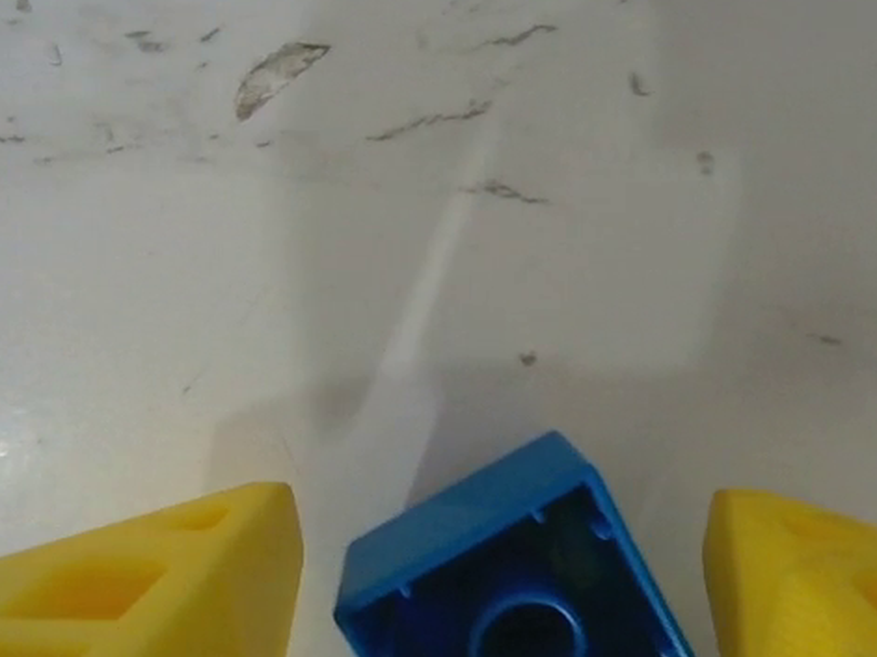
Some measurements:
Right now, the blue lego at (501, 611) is 1.7 centimeters from the gripper tips.
